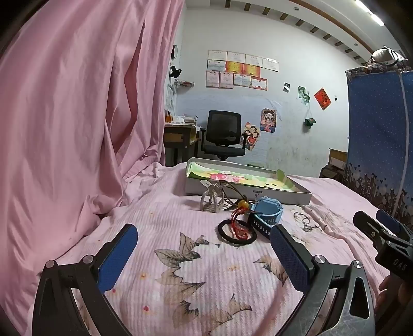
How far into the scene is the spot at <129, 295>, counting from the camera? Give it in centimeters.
Roughly 11.6 centimeters.
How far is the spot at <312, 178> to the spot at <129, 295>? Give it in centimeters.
Roughly 91.9 centimeters.
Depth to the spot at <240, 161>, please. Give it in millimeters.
Roughly 2373 millimeters.
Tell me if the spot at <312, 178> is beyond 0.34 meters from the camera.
Yes.
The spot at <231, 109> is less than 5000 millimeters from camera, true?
Yes.
